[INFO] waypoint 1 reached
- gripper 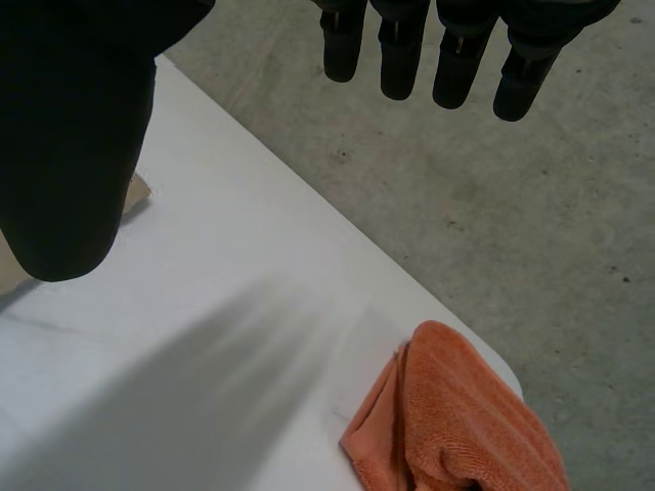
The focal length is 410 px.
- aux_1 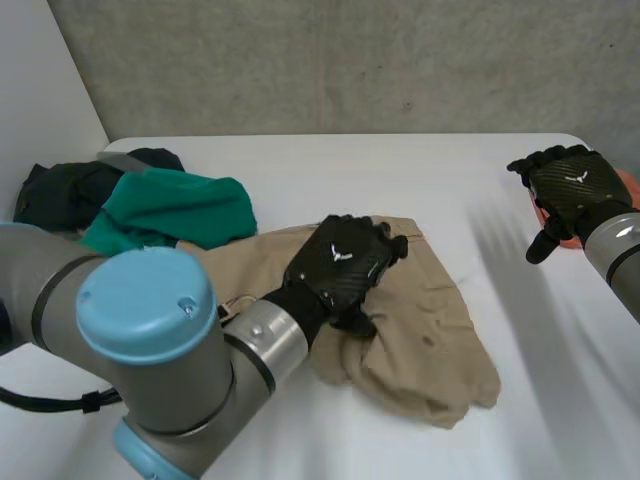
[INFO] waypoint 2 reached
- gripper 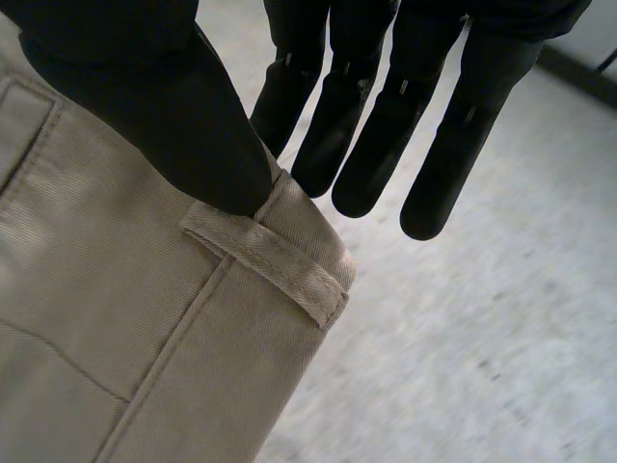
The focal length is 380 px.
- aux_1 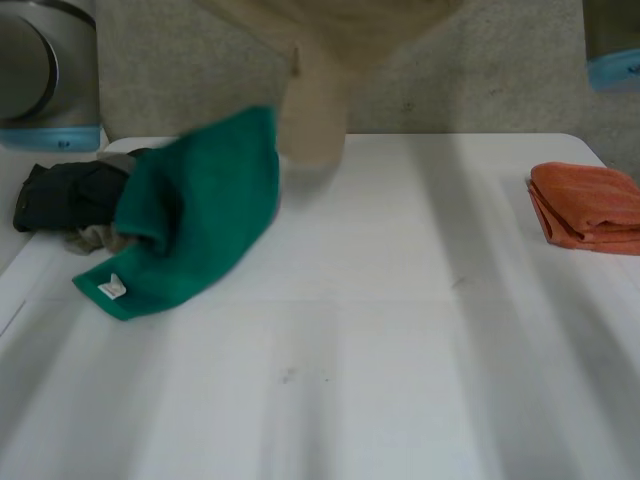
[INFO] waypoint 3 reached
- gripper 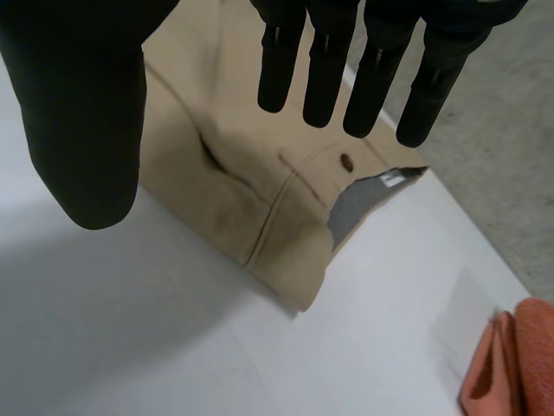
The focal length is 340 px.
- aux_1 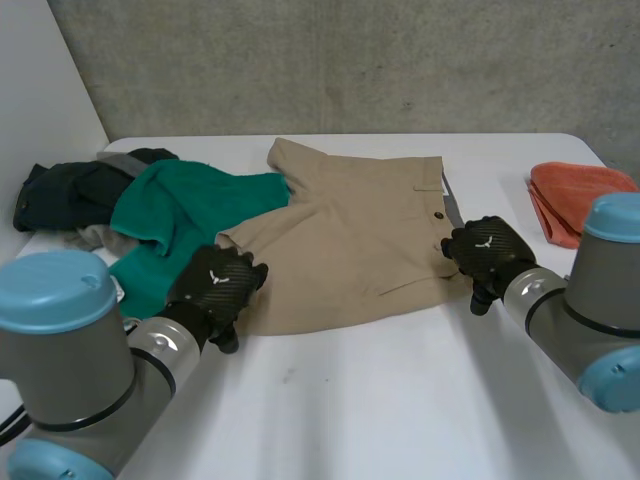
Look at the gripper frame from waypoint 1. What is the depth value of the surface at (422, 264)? 65.7 centimetres
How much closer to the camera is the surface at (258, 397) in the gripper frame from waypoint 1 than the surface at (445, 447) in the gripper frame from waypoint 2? 23.4 centimetres
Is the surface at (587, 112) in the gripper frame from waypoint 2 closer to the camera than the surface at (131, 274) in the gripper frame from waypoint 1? No
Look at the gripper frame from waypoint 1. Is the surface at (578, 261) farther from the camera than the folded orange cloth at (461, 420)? Yes
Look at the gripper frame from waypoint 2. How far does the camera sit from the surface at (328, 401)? 50.6 centimetres
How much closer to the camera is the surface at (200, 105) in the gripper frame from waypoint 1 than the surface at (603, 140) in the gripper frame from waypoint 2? 35.2 centimetres
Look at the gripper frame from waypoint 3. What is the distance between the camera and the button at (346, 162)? 34.0 centimetres
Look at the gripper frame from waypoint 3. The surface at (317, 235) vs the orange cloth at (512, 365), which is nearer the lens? The surface at (317, 235)
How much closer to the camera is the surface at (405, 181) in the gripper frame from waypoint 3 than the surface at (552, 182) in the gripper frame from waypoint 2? 42.4 centimetres
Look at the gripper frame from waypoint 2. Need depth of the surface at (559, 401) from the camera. 56.8 centimetres
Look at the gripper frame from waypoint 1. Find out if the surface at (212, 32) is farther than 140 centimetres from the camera No
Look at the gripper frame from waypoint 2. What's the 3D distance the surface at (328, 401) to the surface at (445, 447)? 16.8 centimetres
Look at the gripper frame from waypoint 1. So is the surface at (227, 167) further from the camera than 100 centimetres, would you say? No
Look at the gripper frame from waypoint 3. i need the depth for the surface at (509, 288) 48.7 centimetres
